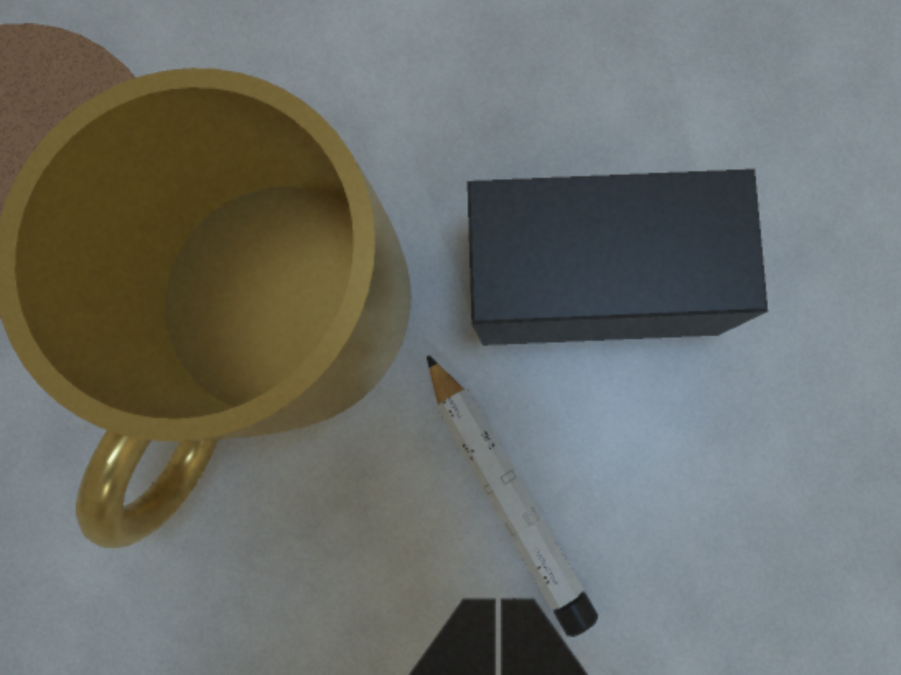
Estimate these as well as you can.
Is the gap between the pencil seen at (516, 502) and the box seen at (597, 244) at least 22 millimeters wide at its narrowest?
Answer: no
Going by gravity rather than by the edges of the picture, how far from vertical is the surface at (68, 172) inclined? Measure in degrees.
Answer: roughly 0°
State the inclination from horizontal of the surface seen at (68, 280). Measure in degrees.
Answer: roughly 90°
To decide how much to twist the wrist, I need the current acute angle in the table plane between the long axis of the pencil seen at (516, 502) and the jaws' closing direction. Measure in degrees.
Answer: roughly 59°
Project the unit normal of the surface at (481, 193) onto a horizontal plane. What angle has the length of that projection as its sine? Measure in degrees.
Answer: roughly 0°
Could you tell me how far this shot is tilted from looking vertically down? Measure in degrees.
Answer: roughly 8°
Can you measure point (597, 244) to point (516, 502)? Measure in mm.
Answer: roughly 84 millimeters
